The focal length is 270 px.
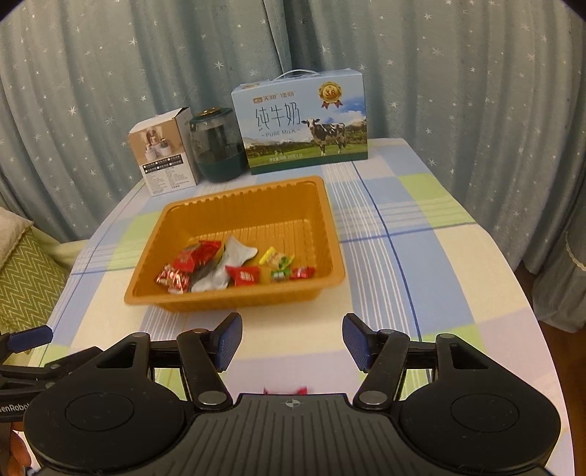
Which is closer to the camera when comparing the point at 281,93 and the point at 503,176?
the point at 281,93

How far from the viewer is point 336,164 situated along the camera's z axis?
594 millimetres

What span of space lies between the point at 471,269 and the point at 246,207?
0.358 meters

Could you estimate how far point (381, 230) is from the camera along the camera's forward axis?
411mm

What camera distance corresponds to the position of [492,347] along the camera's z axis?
0.238m

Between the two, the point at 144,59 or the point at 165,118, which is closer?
the point at 165,118

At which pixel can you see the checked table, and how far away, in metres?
[421,293], 0.316 metres

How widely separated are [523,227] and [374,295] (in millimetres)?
1056

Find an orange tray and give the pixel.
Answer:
(234, 300)

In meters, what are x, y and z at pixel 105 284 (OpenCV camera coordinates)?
(-0.351, 0.058, 0.425)

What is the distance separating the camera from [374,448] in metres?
0.041

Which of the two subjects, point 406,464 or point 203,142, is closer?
point 406,464

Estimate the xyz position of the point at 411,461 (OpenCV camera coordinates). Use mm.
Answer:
(22, 38, 36)

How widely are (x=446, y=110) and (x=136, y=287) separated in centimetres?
89.8

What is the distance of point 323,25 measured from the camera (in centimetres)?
50.9

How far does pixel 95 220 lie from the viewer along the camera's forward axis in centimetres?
101.1

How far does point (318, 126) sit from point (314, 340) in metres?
0.447

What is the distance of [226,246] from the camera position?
1.264 feet

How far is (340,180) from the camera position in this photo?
54.0cm
